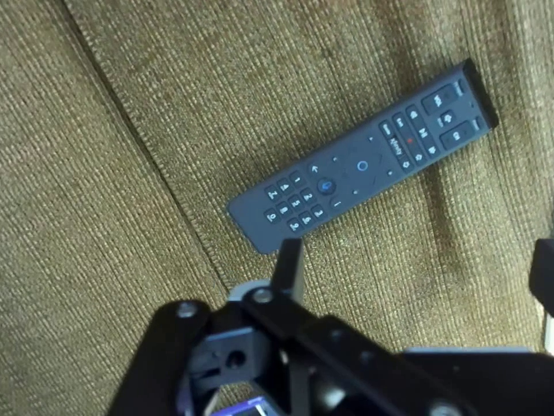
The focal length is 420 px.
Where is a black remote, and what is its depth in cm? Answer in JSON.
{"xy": [362, 156], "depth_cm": 26.6}
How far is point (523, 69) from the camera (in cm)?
26.6
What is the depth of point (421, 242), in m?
0.30
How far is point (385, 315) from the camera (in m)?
0.32
